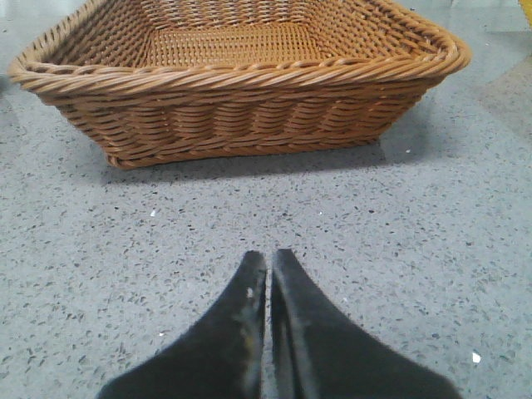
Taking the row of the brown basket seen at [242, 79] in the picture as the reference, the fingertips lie below it.
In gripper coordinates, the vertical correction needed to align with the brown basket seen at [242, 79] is 5.0 cm up.
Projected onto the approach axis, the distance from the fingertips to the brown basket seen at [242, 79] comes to 10.0 cm.
